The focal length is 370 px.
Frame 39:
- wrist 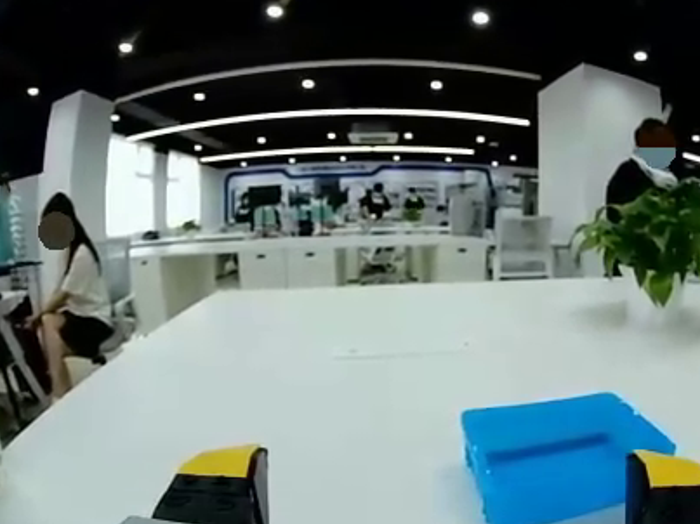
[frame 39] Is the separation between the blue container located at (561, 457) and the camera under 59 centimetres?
Yes
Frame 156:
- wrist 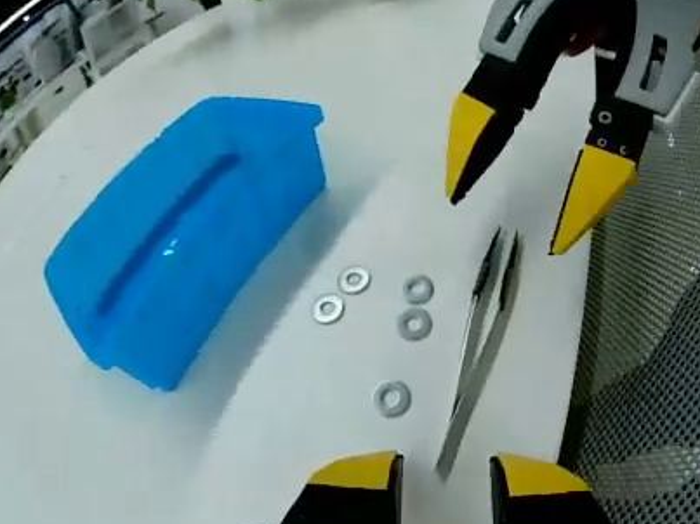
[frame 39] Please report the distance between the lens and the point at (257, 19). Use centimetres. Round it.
~270 centimetres
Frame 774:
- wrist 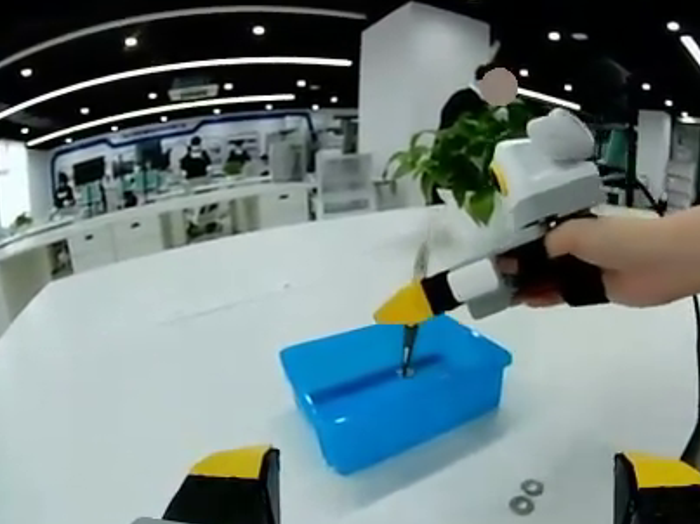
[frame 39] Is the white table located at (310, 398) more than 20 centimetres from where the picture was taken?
Yes
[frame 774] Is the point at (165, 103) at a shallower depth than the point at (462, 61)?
No
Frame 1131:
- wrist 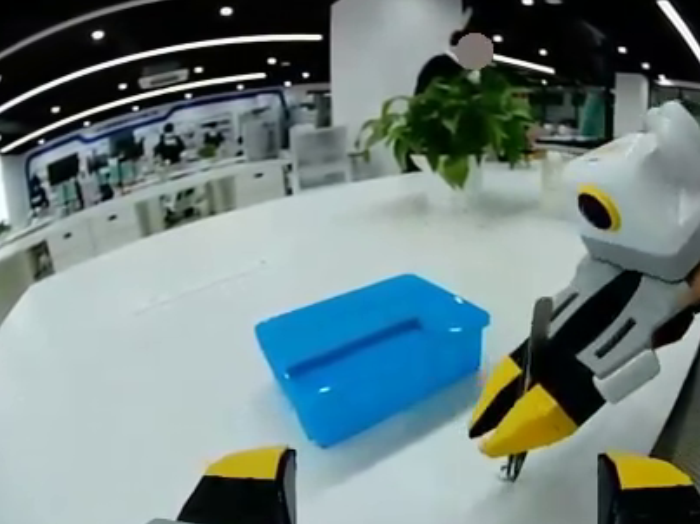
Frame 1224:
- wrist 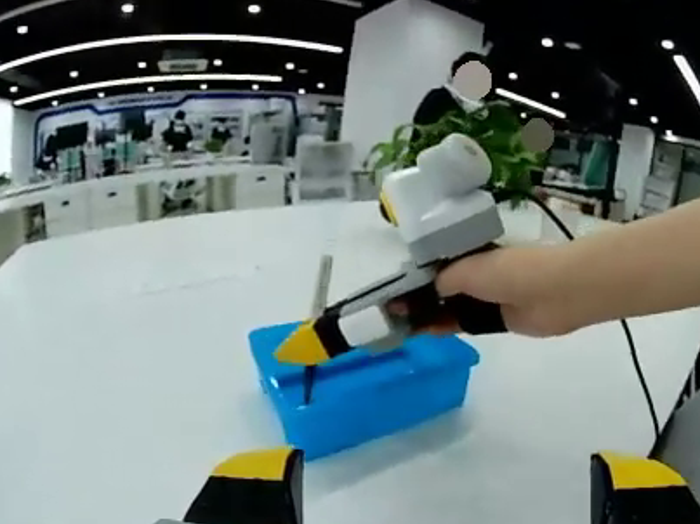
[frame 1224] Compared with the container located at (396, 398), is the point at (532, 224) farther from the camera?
Yes
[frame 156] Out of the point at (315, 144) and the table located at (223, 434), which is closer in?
The table located at (223, 434)
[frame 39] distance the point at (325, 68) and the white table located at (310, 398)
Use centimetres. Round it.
~416 centimetres
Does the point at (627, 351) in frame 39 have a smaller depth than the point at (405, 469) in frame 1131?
No
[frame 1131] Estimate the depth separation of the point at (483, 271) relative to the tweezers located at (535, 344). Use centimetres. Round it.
~30 centimetres
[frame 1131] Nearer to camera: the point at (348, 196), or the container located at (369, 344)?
The container located at (369, 344)
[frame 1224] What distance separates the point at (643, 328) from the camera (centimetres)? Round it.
~41 centimetres
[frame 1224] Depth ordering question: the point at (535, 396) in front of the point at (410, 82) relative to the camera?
Yes
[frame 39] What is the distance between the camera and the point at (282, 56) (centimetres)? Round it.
~343 centimetres
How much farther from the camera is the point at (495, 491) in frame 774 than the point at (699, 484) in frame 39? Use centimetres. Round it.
15 centimetres
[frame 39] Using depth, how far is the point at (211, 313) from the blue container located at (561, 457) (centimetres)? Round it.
~85 centimetres
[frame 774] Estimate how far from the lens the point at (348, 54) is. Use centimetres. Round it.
~466 centimetres
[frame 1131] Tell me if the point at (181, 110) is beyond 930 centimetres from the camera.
No
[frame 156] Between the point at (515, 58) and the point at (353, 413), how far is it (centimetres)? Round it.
~16 centimetres
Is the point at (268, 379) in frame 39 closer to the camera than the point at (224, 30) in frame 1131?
Yes
